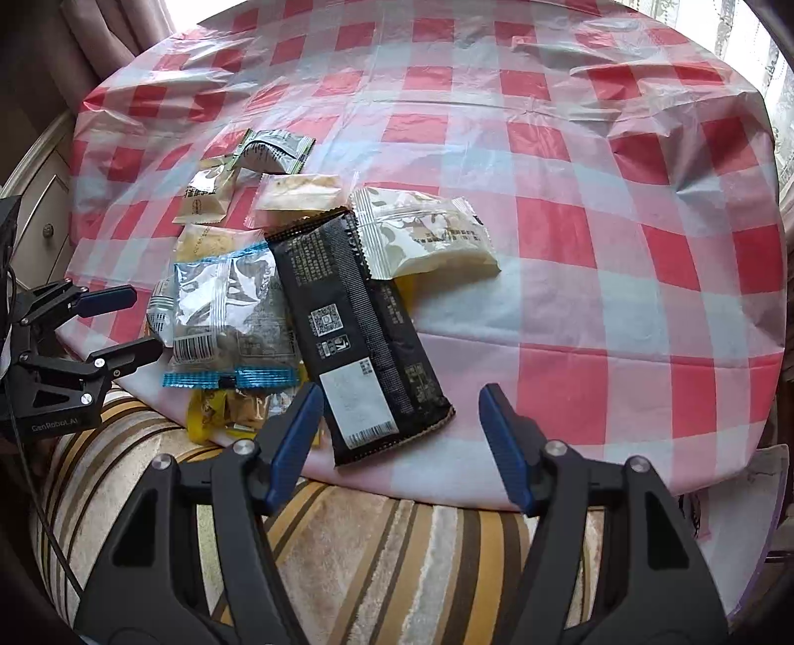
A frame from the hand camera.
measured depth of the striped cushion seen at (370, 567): 3.3 inches.
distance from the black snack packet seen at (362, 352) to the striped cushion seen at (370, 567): 3.8 inches.
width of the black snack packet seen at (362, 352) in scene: 2.2 inches.
